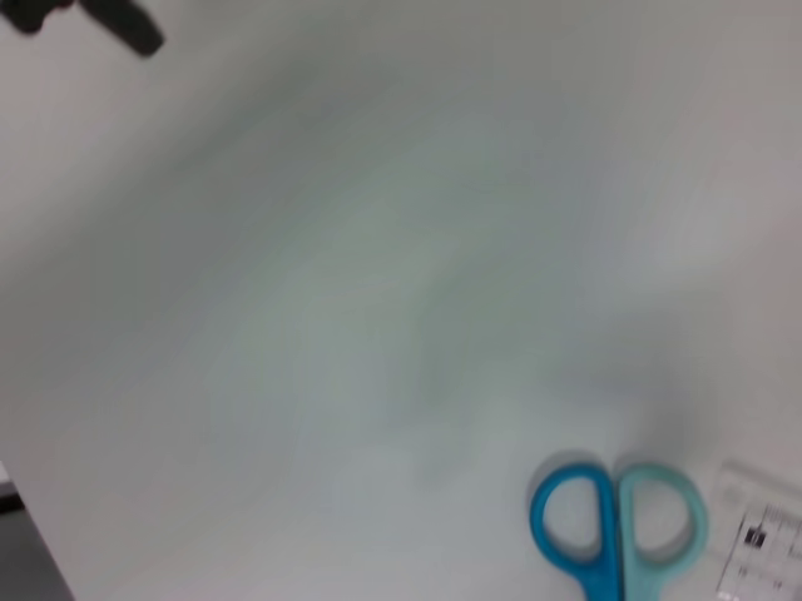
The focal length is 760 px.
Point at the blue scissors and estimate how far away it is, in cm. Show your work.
Pixel: (619, 570)
Edge pixels: (531, 532), (707, 532)
Span in pixels = 707 − 531 = 176 px
True span ≈ 5.3 cm
Depth = focal length × true span ÷ span in pixels = 760 × 5.3 ÷ 176 = 22.9 cm
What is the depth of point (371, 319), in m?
0.268
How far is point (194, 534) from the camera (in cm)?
27.9
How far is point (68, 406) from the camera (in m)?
0.295
